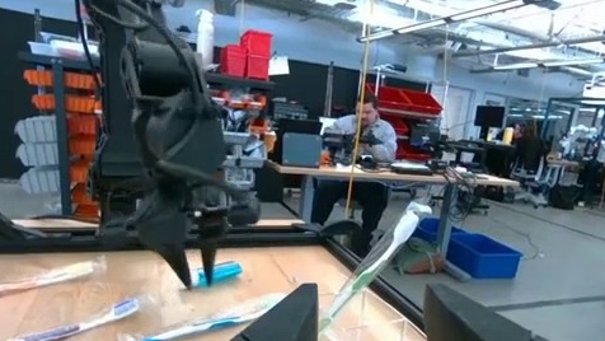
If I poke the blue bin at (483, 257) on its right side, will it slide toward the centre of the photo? Yes.
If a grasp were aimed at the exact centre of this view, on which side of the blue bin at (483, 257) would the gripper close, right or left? Left.
